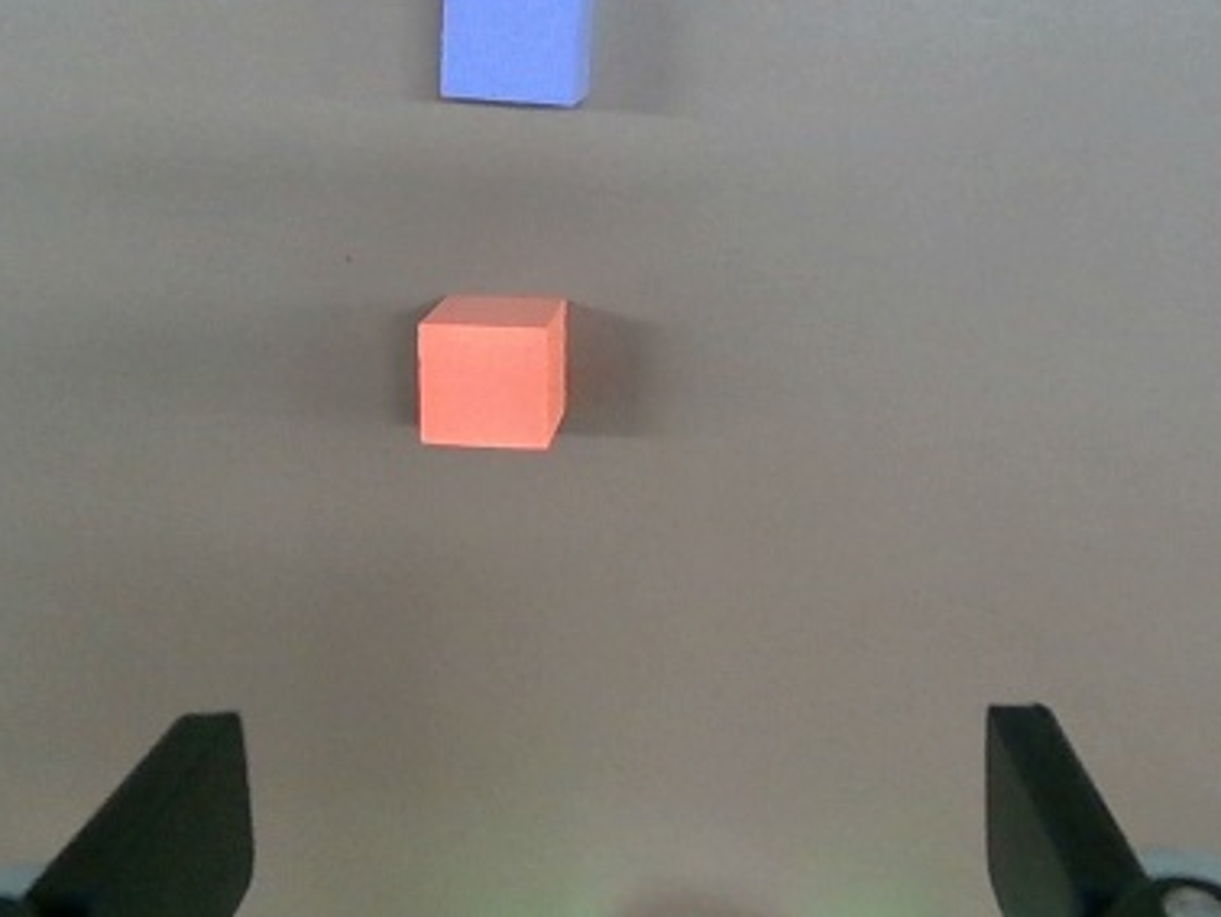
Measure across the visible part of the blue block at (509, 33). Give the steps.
True span ≈ 6.4 cm
Opposite edges: (445, 29), (587, 38)
Span in pixels = √((587 - 445)² + (38 - 29)²) = 142 px
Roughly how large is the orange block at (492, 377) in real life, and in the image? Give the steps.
True span ≈ 7.4 cm
Opposite edges: (492, 296), (492, 445)
Span in pixels = 445 - 296 = 149 px
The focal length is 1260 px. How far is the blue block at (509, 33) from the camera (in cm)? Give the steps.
Depth = focal length × true span / span in pixels = 1260 × 6.4 / 142 = 56.8 cm
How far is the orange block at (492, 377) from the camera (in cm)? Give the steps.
Depth = focal length × true span / span in pixels = 1260 × 7.4 / 149 = 62.6 cm
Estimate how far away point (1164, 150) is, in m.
0.618
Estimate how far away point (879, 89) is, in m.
0.617
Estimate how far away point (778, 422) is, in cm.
65.9
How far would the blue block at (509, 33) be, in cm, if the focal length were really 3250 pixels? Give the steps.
Depth = focal length × true span / span in pixels = 3250 × 6.4 / 142 = 146.5 cm
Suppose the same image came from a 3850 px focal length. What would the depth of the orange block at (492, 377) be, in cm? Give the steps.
Depth = focal length × true span / span in pixels = 3850 × 7.4 / 149 = 191.2 cm
